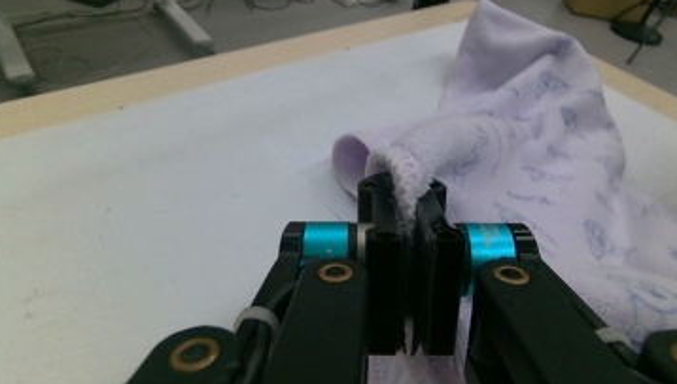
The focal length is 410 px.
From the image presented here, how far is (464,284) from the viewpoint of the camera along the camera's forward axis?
0.08 m

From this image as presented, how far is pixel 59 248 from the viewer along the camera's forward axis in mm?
210

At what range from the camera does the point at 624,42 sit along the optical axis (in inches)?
84.72

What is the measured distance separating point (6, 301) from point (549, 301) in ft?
0.73

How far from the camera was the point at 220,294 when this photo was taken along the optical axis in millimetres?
200

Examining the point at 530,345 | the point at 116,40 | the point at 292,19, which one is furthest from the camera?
the point at 292,19

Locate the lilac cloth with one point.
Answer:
(534, 140)

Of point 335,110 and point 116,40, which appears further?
point 116,40

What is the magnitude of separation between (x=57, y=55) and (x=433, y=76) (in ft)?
5.24

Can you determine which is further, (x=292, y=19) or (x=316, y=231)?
(x=292, y=19)

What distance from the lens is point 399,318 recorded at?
0.275 feet

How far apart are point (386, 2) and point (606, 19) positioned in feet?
4.48

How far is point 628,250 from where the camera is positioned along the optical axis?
0.737ft

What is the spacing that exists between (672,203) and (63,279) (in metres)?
0.38

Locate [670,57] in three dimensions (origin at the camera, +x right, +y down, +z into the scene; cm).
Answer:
(175.9, -71.2, 207.3)

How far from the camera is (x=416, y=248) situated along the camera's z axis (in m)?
0.09

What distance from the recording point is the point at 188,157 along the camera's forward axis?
0.864 ft

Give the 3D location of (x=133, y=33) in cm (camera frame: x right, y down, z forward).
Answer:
(-81.0, -62.9, 164.9)
